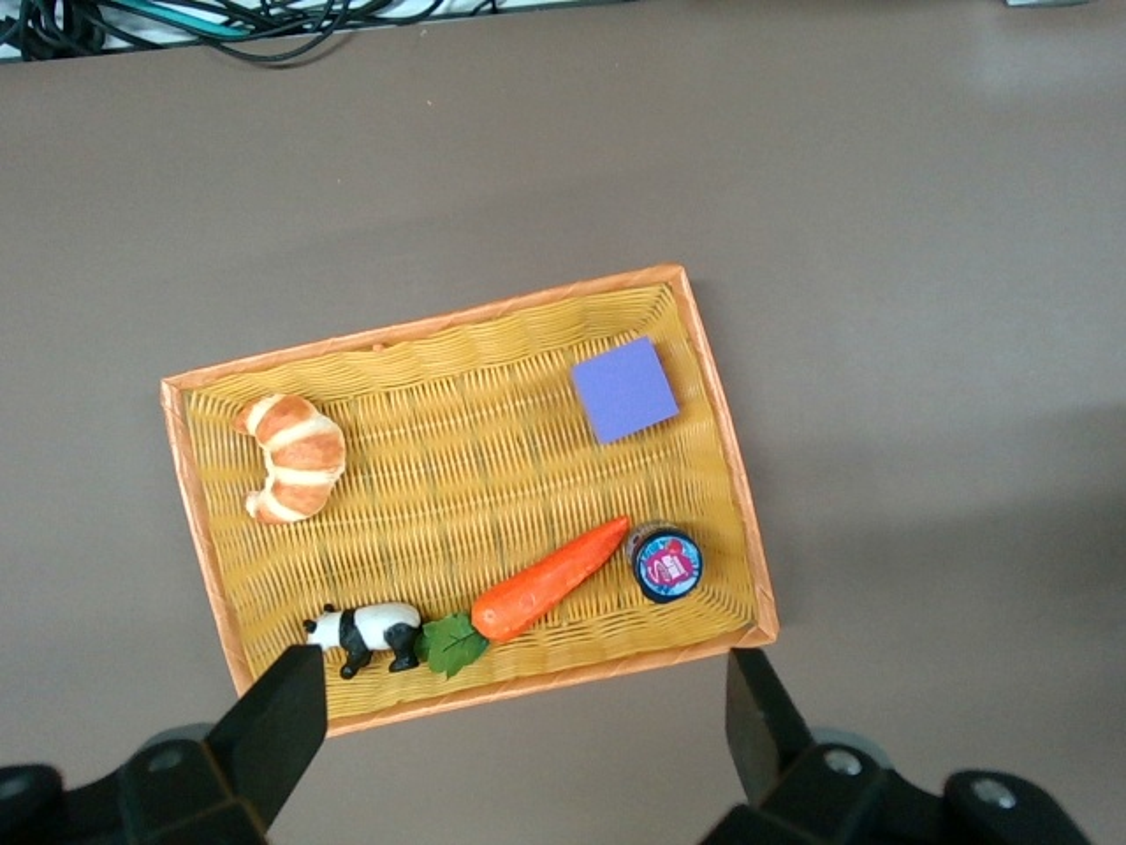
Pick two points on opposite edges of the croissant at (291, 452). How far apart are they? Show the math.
Real span ≈ 9.3 cm
Edge pixels: (284, 395), (300, 517)
Span in the image = √((300 − 284)² + (517 − 395)²) = 123 px
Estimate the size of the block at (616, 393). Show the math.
Real span ≈ 6.0 cm
Edge pixels: (585, 407), (663, 374)
Span in the image = √((663 − 585)² + (407 − 374)²) = 85 px
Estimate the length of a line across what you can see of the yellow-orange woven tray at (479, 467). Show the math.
Real span ≈ 39.7 cm
Edge pixels: (202, 569), (737, 447)
Span in the image = √((737 − 202)² + (569 − 447)²) = 549 px
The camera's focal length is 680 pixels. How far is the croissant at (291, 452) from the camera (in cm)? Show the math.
Depth = focal length × real span ÷ span in the image = 680 × 9.3 ÷ 123 = 51.4 cm
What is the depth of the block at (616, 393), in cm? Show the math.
Depth = focal length × real span ÷ span in the image = 680 × 6.0 ÷ 85 = 48.0 cm
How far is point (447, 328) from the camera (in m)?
0.499
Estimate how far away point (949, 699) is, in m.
0.550
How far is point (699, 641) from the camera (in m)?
0.497
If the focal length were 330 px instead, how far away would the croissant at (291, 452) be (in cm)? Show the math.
Depth = focal length × real span ÷ span in the image = 330 × 9.3 ÷ 123 = 25.0 cm
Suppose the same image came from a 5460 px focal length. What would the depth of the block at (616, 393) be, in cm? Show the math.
Depth = focal length × real span ÷ span in the image = 5460 × 6.0 ÷ 85 = 385.4 cm
